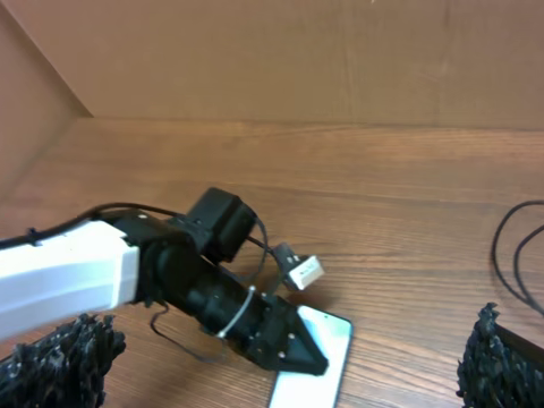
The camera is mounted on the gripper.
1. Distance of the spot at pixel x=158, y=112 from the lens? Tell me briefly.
It's about 85.4 cm away.
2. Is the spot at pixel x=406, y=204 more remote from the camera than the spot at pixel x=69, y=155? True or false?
False.
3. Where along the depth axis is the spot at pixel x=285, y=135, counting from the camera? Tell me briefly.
71.5 cm from the camera.
